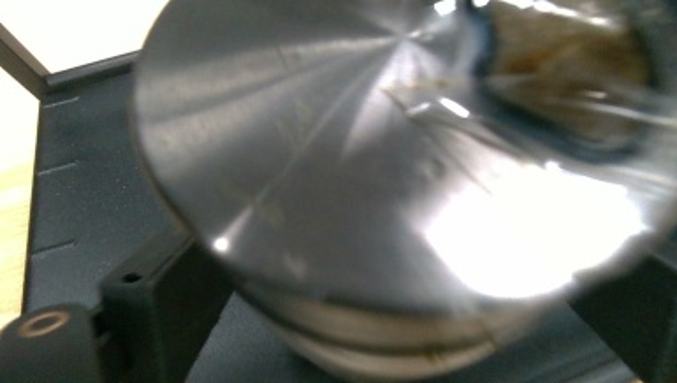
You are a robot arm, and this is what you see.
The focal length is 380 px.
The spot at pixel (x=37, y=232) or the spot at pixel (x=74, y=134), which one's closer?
spot at pixel (x=37, y=232)
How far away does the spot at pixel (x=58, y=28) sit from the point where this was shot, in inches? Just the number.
7.2
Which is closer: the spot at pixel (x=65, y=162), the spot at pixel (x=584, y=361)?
spot at pixel (x=584, y=361)
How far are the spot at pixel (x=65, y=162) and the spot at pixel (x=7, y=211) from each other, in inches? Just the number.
1.1
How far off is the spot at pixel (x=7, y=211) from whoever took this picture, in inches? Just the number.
6.2
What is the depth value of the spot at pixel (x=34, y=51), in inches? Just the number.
7.1
